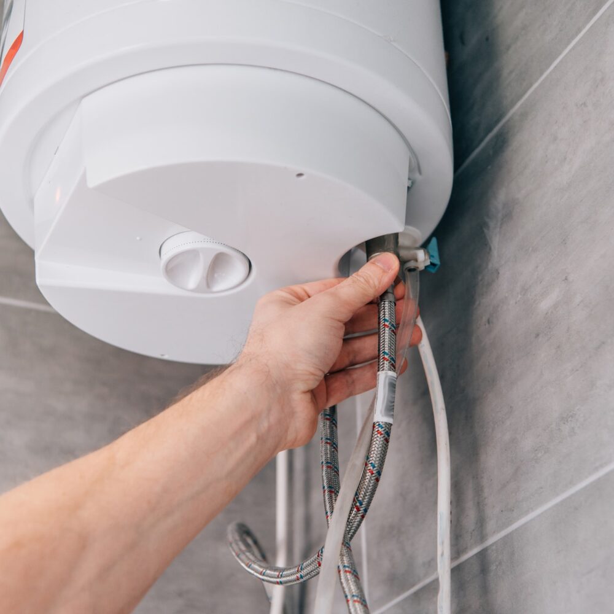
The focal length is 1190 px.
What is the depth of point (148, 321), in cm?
113.2
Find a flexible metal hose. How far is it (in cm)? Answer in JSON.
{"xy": [331, 492], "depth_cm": 103.8}
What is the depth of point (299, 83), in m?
0.963
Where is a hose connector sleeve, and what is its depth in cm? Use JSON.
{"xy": [385, 396], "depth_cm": 99.9}
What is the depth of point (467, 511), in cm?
103.8
